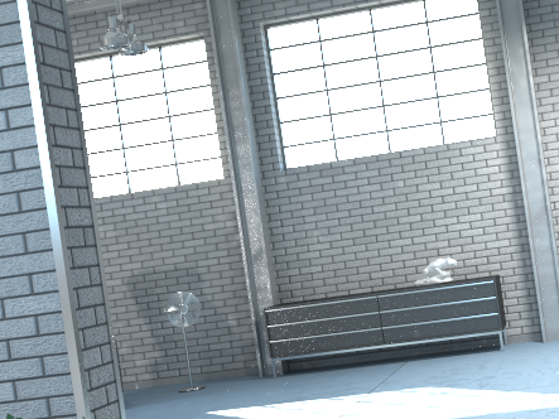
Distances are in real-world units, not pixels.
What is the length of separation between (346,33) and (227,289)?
2854mm

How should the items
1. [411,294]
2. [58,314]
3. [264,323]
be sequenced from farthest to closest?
[264,323] → [411,294] → [58,314]

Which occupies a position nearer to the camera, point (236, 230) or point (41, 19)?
point (41, 19)

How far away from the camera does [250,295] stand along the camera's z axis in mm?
11081

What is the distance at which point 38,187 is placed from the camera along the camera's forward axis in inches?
156

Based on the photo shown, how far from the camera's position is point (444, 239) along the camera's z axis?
10853mm

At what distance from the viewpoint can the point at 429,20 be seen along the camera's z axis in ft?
36.3

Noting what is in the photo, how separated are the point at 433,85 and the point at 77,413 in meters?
7.75

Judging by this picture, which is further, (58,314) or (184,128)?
(184,128)

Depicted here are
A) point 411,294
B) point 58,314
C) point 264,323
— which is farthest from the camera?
point 264,323

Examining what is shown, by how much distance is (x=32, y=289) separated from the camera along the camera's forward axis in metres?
3.96

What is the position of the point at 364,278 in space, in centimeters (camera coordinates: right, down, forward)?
(84, 68, 1107)

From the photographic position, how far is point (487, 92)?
35.9ft

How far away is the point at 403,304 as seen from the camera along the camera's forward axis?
1044 cm

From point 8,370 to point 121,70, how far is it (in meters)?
8.27

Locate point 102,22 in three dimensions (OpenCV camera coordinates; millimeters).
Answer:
(-1799, -1921, 11819)

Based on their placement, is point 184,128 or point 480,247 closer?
point 480,247

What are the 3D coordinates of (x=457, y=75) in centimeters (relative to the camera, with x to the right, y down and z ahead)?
(176, -133, 1102)

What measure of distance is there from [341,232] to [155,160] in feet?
7.11

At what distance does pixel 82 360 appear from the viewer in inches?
155

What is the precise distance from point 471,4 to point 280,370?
4.06m

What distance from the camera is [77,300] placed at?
3.99 metres

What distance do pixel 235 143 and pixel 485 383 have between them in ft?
13.3
